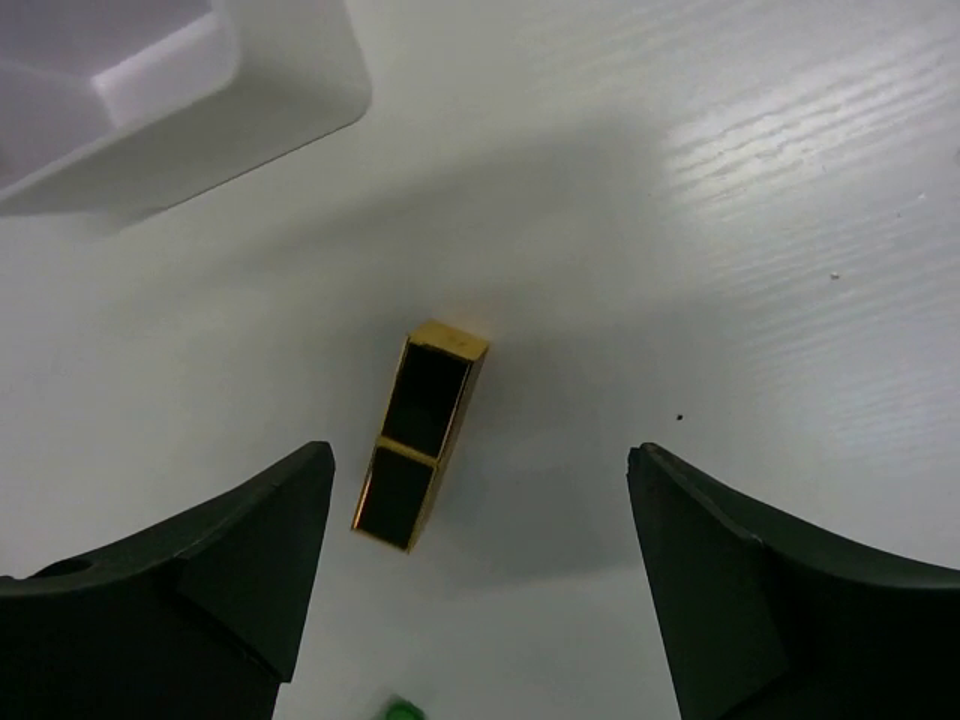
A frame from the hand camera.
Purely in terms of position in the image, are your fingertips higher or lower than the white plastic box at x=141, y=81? lower
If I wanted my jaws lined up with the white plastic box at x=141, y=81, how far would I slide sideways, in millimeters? left by 111 mm
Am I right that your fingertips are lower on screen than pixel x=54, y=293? yes
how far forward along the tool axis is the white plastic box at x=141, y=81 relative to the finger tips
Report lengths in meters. 0.117 m
